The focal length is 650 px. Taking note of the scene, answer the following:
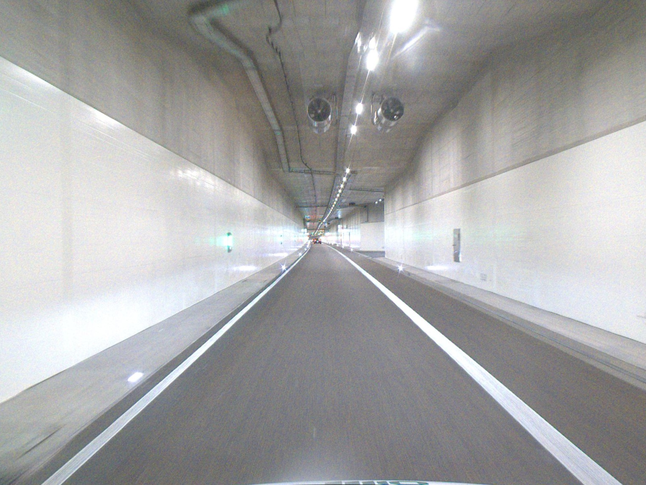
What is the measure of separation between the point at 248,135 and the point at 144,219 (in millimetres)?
15345

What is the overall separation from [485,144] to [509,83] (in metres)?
2.67

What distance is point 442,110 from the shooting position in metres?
24.7

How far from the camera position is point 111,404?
5.90 m

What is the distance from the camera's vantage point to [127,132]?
32.4ft

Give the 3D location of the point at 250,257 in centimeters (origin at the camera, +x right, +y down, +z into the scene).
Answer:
(-280, 55, 2546)

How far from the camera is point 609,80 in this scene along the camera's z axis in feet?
33.7

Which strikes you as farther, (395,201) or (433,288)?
(395,201)

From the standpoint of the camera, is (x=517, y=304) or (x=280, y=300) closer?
(x=517, y=304)

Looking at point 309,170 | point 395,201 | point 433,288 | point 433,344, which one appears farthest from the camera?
point 395,201

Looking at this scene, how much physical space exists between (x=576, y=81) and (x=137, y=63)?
25.0 feet

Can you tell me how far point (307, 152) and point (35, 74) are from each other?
25.4 metres

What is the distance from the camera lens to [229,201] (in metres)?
20.0

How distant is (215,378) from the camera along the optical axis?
7082 mm

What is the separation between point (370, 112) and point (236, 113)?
558cm

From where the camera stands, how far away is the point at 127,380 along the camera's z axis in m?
6.99

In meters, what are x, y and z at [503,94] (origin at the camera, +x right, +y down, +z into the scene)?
(4.58, -3.58, 16.41)

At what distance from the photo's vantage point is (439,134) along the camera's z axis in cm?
2533

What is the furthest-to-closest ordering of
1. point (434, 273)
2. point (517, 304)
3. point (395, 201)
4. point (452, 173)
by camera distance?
point (395, 201) > point (434, 273) > point (452, 173) > point (517, 304)

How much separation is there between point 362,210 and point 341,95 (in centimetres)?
5484

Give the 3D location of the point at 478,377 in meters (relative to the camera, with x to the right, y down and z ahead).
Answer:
(1.70, 1.40, 7.08)

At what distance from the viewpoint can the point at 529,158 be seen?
14342mm
